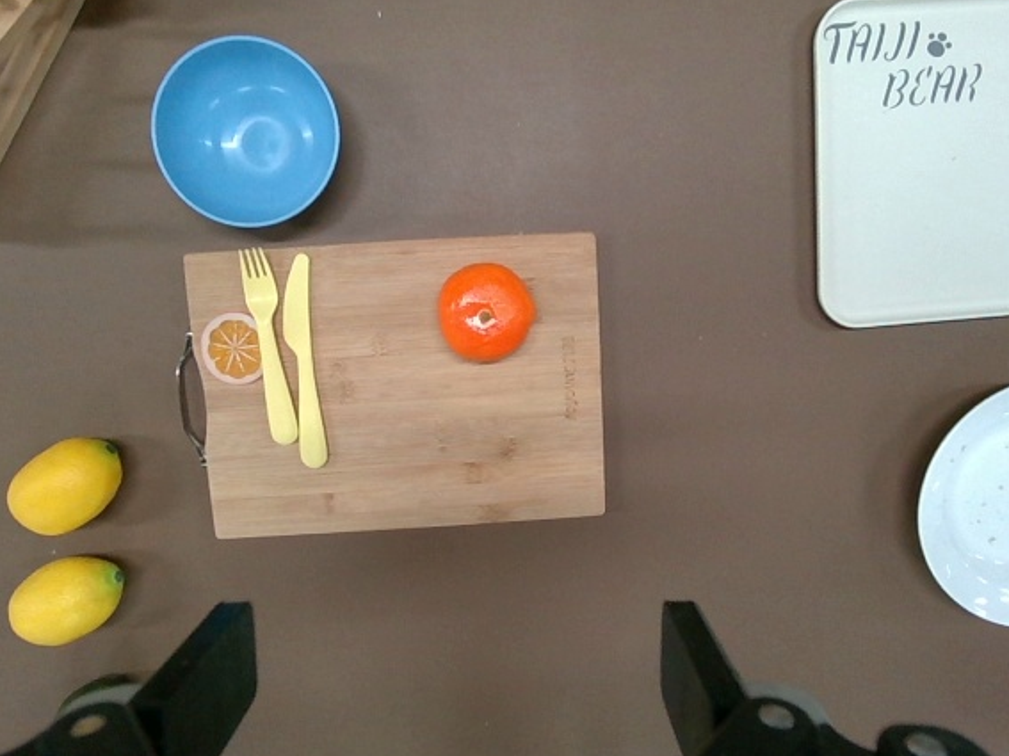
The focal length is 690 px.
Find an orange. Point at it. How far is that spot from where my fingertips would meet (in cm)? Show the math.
Where the fingertips would meet: pixel (460, 616), depth ≈ 16.4 cm
Orange: pixel (488, 312), depth ≈ 49.9 cm
Forward = object depth - fingertip depth = 49.9 - 16.4 = 33.5 cm
Right of the fingertips ≈ -0.1 cm
Down from the fingertips ≈ -9.4 cm
Distance = √(forward² + right² + down²) = √(33.5² + (-0.1)² + (-9.4)²) = 34.8 cm
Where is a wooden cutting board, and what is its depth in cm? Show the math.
Location: (445, 438)
Edge pixels: (205, 395), (598, 373)
Apparent span = √((598 - 205)² + (395 - 373)²) = 394 px
Physical span ≈ 31.9 cm
Depth = focal length · physical span / apparent span = 690 · 31.9 / 394 = 55.9 cm
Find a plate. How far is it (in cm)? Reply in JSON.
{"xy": [993, 490], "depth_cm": 60.9}
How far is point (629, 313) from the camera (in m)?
0.57
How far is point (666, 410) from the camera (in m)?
0.59
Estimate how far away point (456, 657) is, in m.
0.61
